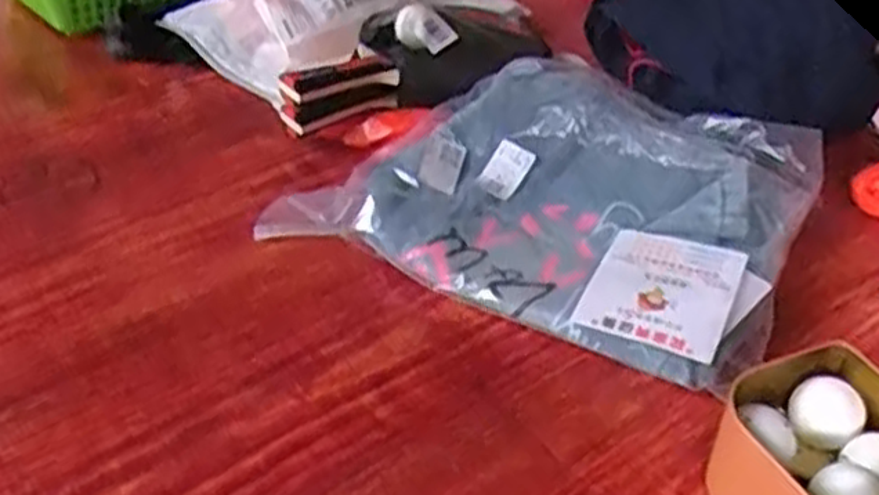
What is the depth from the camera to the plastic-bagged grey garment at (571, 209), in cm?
70.2
